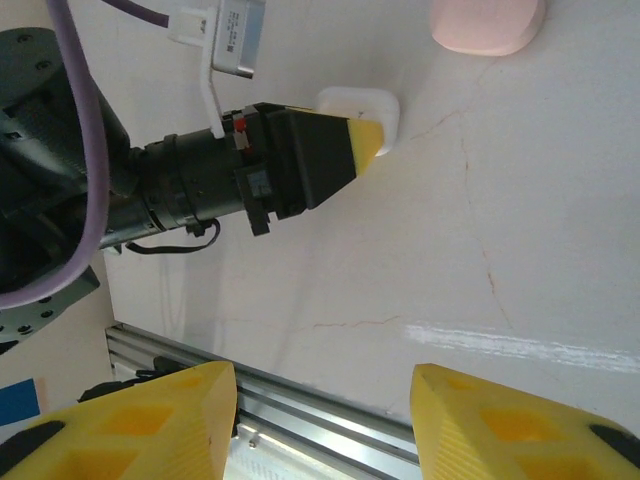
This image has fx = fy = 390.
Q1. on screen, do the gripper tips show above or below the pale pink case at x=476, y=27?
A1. below

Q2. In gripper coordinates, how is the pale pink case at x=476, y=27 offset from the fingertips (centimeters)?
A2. right by 8.3 centimeters, then up by 8.0 centimeters, then forward by 17.3 centimeters

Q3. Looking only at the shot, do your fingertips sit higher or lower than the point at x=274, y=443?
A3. higher

